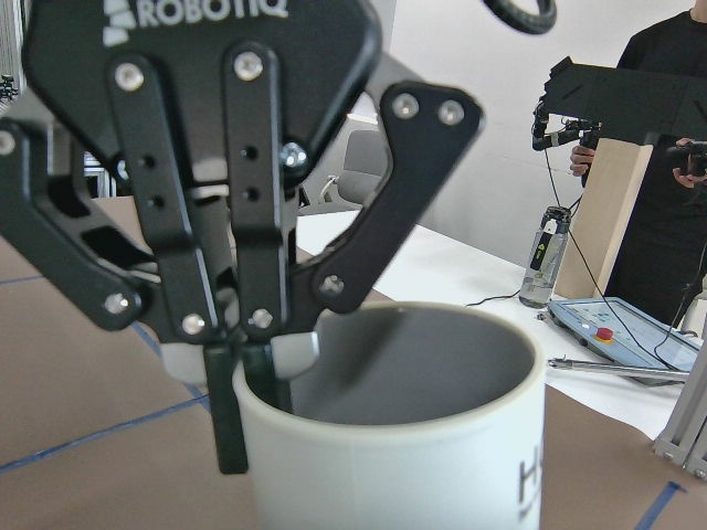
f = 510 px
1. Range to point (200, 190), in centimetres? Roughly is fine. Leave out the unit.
13
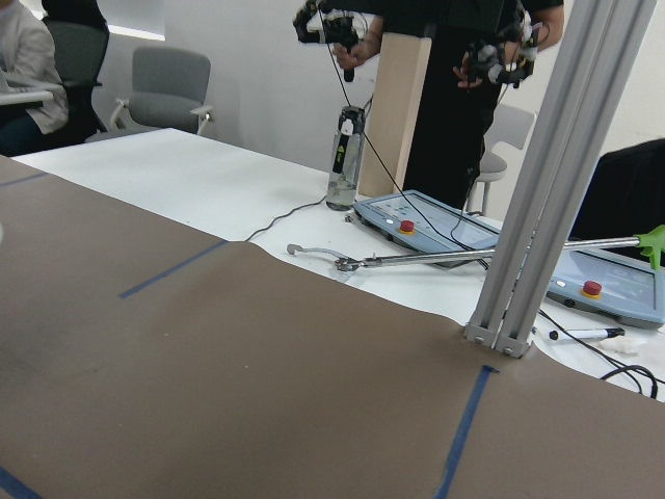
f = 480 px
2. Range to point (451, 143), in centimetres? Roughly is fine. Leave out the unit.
146
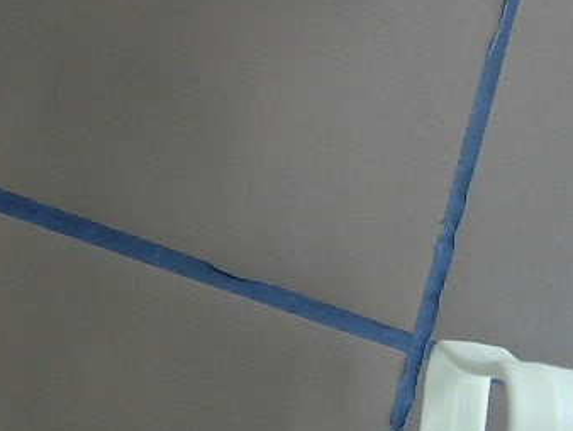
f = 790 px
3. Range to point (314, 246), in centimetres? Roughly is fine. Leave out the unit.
38
